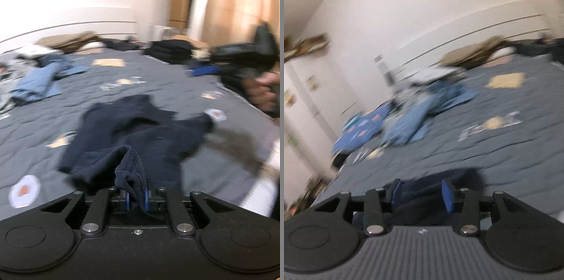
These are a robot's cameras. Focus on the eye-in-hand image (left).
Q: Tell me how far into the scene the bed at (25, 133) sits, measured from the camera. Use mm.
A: Around 343 mm.
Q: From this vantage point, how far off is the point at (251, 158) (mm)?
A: Around 347 mm.
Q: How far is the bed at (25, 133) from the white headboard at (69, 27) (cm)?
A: Around 158.0 cm.
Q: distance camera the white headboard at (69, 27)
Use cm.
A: Around 129.0 cm.
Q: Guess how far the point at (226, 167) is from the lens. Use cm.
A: Around 31.7 cm.
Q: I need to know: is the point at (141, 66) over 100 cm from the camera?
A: No.
